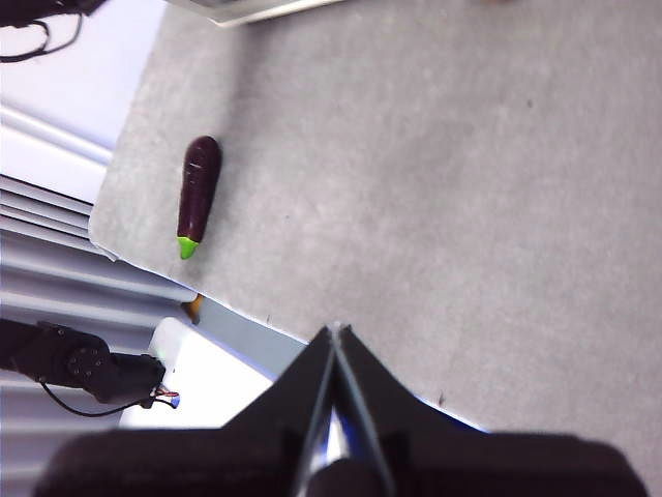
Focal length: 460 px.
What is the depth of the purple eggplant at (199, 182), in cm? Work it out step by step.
True size ~ 17.1 cm
Edges: (186, 259), (207, 136)
Apparent size = sqrt((207 - 186)**2 + (259 - 136)**2) = 125 px
Distance from the camera = focal length * true size / apparent size = 460 * 17.1 / 125 = 62.9 cm
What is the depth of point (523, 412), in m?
0.33
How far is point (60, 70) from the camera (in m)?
1.36
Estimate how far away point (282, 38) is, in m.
0.64
